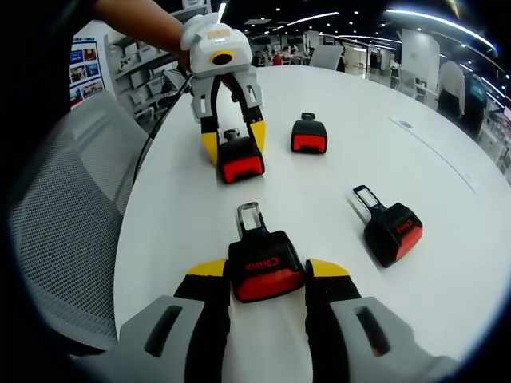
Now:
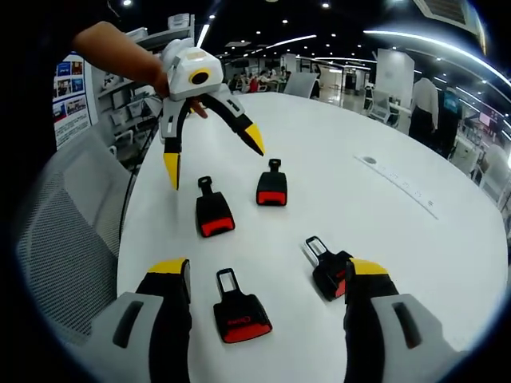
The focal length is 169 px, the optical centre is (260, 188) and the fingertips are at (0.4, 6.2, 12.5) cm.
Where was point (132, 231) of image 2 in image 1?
[144, 182]
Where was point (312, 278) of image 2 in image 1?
[363, 236]
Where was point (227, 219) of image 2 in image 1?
[256, 158]
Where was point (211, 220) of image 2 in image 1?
[234, 159]
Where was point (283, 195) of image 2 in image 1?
[322, 141]
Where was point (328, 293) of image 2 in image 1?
[385, 255]
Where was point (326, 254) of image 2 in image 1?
[378, 207]
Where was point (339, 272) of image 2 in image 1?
[399, 226]
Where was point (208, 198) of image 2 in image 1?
[233, 142]
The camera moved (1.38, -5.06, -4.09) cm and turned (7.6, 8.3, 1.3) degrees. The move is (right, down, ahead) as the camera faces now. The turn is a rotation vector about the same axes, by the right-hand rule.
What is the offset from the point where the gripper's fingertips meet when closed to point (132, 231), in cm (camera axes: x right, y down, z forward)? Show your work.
In image 1: (144, 182)
Lens distortion: too large to triangulate
Depth by eye: about 23.8 cm
Right of the camera: about -23.6 cm
Down from the camera: about 8.0 cm
Offset = (right, down, depth) - fingertips = (-23.6, 8.0, 23.8) - (0.4, 6.2, 12.5) = (-24.0, 1.8, 11.3) cm
Between the fingers? no
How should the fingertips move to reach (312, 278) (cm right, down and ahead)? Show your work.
In image 1: (363, 236)
Lens distortion: too large to triangulate
Depth by eye: about 18.2 cm
Right of the camera: about 6.5 cm
Down from the camera: about 11.1 cm
Offset = (right, down, depth) - fingertips = (6.5, 11.1, 18.2) - (0.4, 6.2, 12.5) = (6.1, 4.9, 5.7) cm
Between the fingers? no
